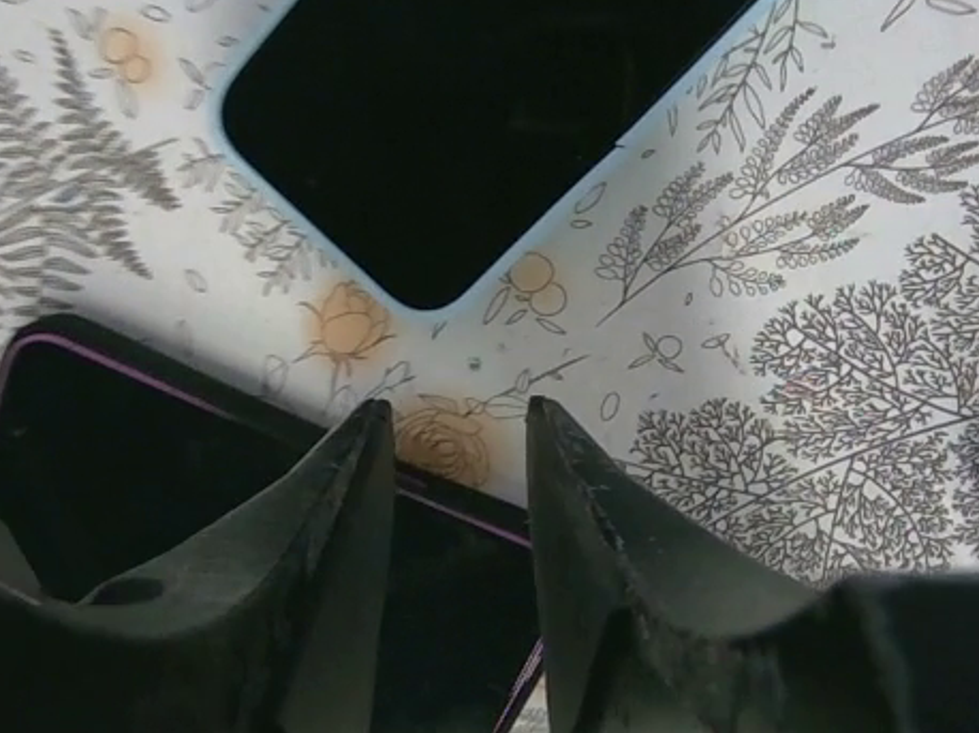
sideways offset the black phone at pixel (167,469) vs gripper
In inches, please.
left: 3 in
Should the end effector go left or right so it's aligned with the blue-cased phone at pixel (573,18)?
right
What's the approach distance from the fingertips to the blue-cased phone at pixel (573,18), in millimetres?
about 87 mm
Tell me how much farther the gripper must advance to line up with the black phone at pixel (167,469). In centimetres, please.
about 3 cm
